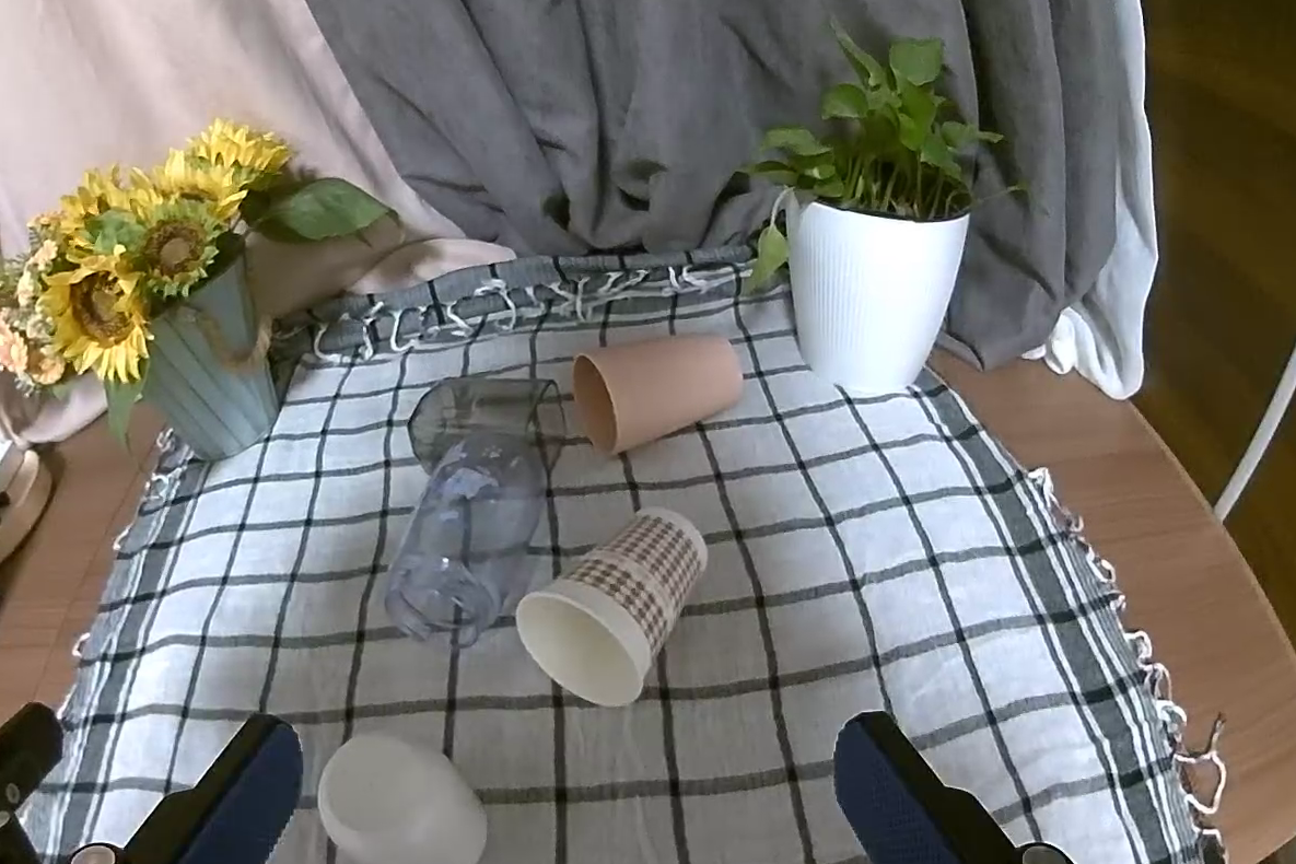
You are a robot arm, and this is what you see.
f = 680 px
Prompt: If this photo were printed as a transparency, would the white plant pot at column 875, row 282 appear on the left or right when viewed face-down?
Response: left

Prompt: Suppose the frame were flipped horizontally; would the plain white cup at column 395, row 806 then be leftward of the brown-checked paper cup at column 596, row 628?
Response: no

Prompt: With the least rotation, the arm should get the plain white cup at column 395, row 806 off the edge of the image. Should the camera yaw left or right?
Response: right

